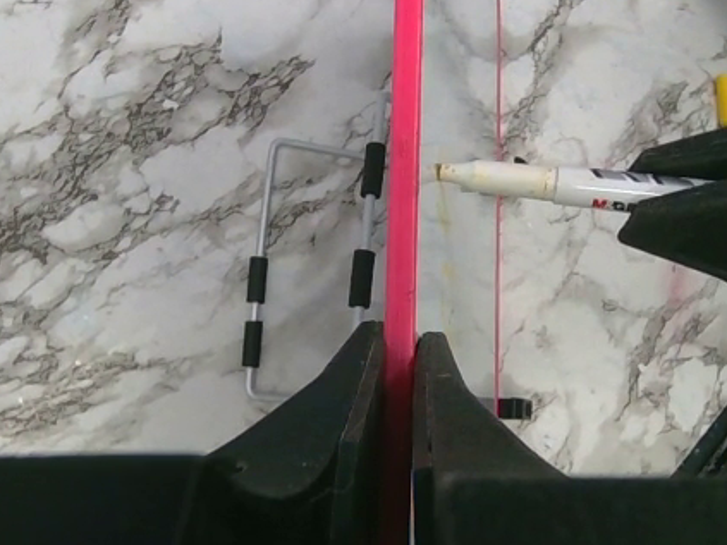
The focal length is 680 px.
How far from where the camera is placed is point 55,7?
38.4 centimetres

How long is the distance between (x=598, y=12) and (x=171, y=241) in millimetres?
362

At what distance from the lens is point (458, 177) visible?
0.168 metres

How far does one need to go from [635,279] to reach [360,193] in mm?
215

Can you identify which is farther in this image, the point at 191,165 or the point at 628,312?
the point at 628,312

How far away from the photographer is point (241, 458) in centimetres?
7.9

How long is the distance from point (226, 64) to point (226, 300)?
5.55 inches

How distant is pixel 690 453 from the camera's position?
0.472 m

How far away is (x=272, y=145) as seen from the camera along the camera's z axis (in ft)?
1.339

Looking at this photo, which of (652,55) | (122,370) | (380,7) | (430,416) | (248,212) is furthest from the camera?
(652,55)

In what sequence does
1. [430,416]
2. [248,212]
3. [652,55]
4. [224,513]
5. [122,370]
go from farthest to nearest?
1. [652,55]
2. [248,212]
3. [122,370]
4. [430,416]
5. [224,513]

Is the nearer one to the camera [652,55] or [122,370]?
[122,370]

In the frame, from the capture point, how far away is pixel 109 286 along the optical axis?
373mm

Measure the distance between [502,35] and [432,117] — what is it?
90 millimetres

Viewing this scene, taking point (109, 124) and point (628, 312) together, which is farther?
point (628, 312)

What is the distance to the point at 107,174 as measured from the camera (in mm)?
380

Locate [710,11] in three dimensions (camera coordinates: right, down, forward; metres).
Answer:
(0.294, -0.222, 0.541)

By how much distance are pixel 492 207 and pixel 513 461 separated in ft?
1.258

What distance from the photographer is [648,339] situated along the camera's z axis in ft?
1.557

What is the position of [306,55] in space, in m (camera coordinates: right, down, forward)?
(-0.035, -0.136, 0.425)

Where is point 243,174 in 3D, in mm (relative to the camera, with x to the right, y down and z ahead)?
(-70, -58, 402)

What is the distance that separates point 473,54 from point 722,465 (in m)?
0.354

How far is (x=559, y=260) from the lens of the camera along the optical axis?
46.1 centimetres
